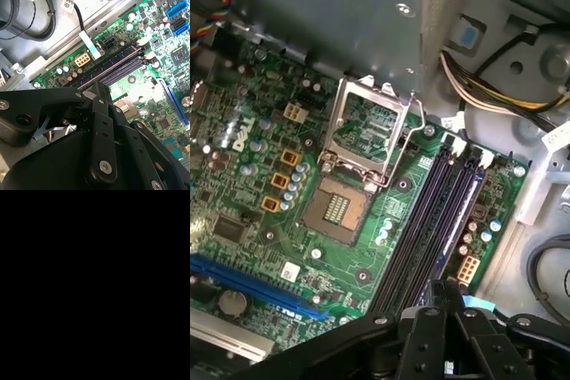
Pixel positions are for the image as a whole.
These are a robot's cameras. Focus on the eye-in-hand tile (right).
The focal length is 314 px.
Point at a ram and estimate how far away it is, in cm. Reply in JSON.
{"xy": [460, 210], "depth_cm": 21.7}
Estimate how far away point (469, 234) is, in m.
0.220
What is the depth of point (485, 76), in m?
0.232
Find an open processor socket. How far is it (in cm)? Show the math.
Location: (339, 206)
Edge pixels: (311, 199), (362, 220)
Size in pixels = sqrt((362 - 311)^2 + (220 - 199)^2) = 55 px
True size: about 4.0 cm
Distance from the camera = focal length * true size / size in pixels = 314 * 4.0 / 55 = 22.8 cm
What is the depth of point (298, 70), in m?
0.220
